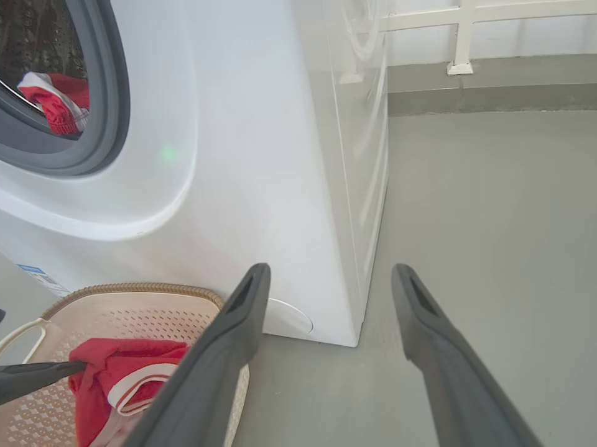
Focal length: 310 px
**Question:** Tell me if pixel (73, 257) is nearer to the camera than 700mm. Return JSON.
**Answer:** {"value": true}

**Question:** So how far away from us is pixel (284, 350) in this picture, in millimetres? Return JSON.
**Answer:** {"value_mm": 448}

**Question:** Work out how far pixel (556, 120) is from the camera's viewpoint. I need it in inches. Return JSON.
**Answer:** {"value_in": 30.2}

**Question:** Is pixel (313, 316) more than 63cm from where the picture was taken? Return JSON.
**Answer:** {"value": false}

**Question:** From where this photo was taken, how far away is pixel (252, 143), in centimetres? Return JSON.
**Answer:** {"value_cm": 22.2}

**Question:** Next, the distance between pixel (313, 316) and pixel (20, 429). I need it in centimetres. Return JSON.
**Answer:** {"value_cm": 38.3}

